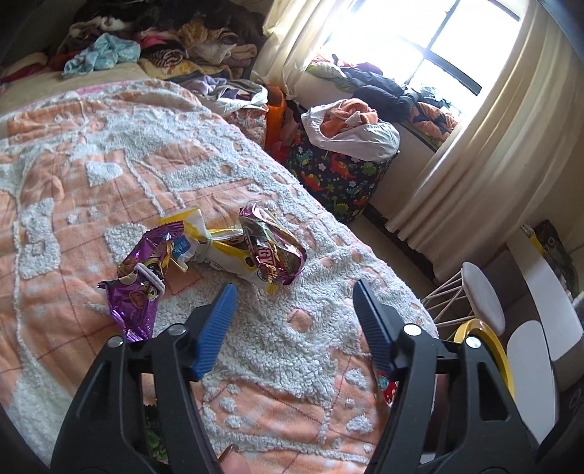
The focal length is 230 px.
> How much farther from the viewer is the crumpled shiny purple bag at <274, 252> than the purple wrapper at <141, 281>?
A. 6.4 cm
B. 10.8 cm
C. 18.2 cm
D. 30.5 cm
A
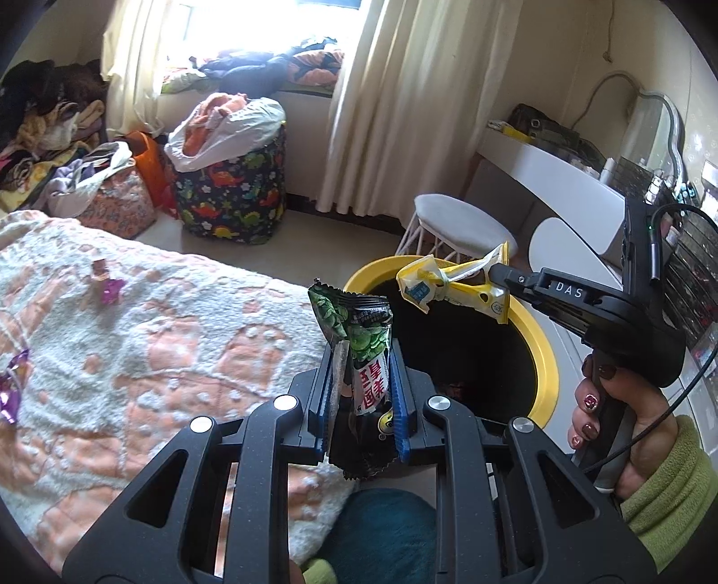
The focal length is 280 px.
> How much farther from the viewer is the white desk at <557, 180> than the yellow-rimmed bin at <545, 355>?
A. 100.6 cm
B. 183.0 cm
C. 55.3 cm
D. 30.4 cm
D
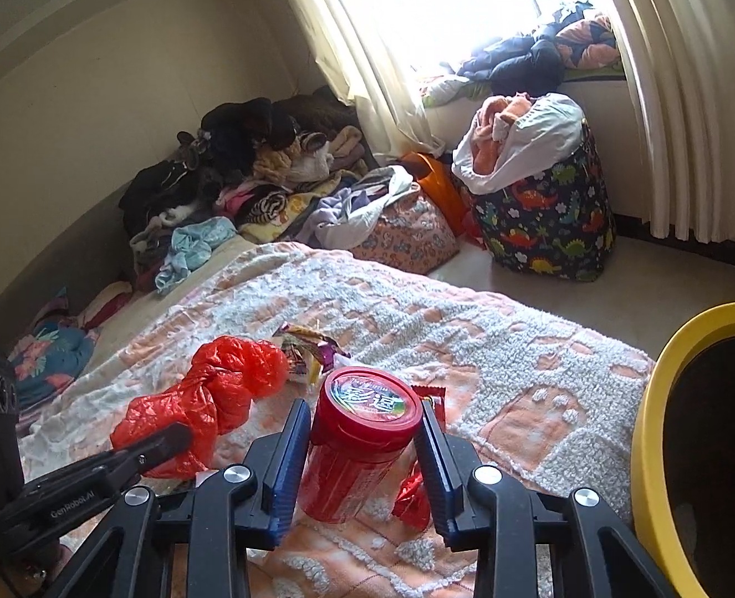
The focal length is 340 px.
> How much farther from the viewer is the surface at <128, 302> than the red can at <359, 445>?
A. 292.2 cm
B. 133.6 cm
B
